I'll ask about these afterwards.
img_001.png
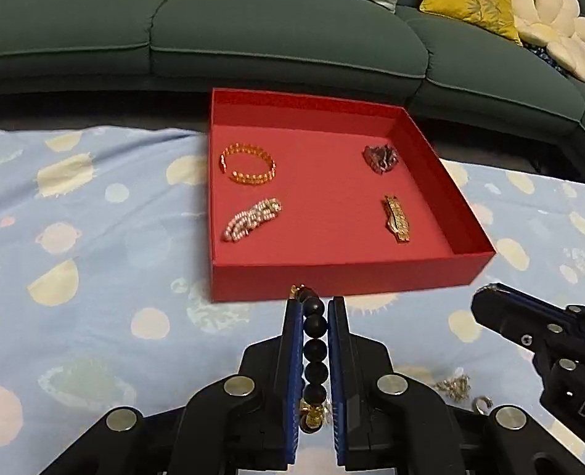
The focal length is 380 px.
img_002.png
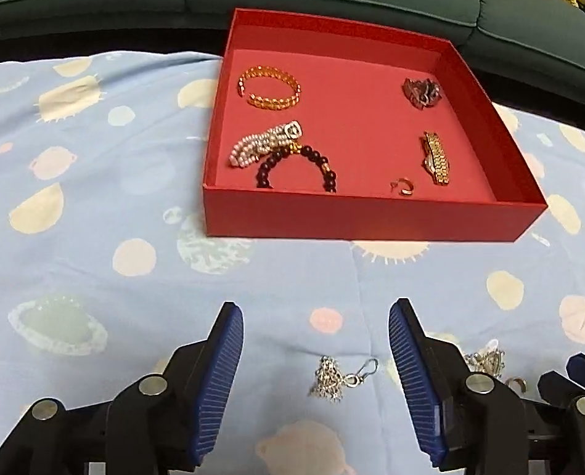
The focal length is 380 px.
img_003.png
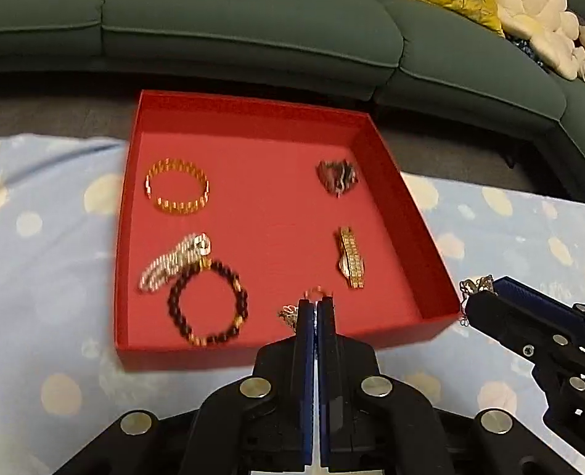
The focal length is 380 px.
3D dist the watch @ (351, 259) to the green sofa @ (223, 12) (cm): 63.9
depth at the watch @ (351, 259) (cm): 31.8
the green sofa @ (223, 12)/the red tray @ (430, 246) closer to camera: red tray
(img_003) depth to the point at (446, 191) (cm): 42.8
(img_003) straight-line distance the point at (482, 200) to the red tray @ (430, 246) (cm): 19.5
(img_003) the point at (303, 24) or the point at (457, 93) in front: point at (303, 24)
